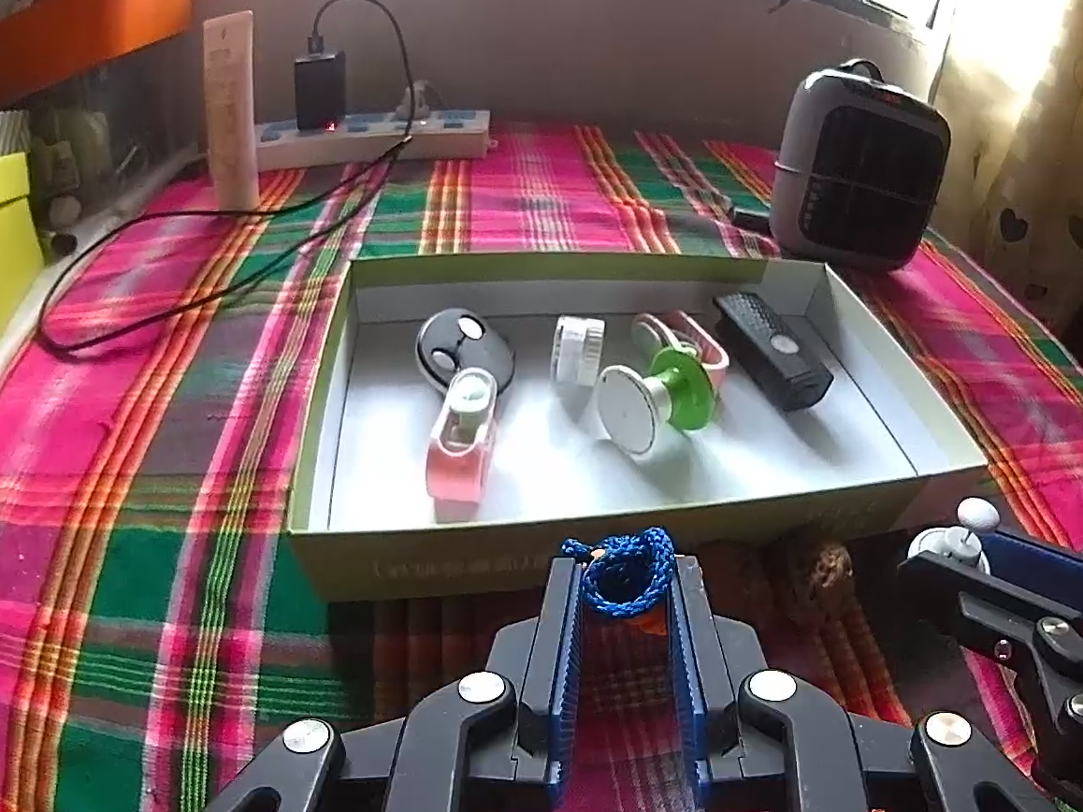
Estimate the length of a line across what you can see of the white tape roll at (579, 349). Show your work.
Physical size ≈ 2.8 cm
Opposite edges: (572, 387), (581, 317)
Size in the image = √((581 - 572)² + (387 - 317)²) = 71 px
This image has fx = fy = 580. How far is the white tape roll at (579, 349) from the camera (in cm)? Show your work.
Distance from the camera = focal length × physical size / size in the image = 580 × 2.8 / 71 = 22.9 cm
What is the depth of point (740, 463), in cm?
22.2
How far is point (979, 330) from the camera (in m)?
0.360
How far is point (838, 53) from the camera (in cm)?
57.7
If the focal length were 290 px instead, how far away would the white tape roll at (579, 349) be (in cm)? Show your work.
Distance from the camera = focal length × physical size / size in the image = 290 × 2.8 / 71 = 11.4 cm
